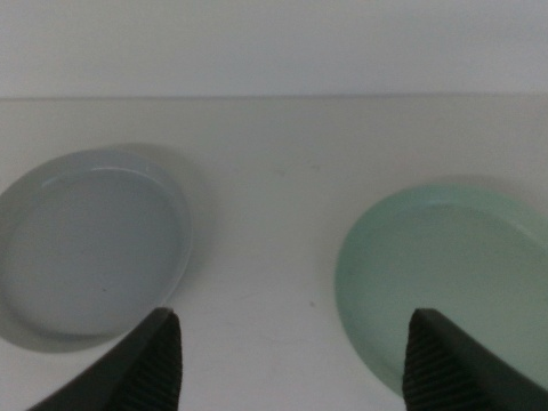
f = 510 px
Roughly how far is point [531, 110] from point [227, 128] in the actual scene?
284 mm

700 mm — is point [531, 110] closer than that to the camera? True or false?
True

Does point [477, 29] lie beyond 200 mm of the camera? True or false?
True

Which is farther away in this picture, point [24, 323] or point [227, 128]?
Point [227, 128]

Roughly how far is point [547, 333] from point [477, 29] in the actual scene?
251 mm

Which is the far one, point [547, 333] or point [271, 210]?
Point [271, 210]

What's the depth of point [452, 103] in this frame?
498 mm

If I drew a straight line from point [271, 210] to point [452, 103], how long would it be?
206 mm

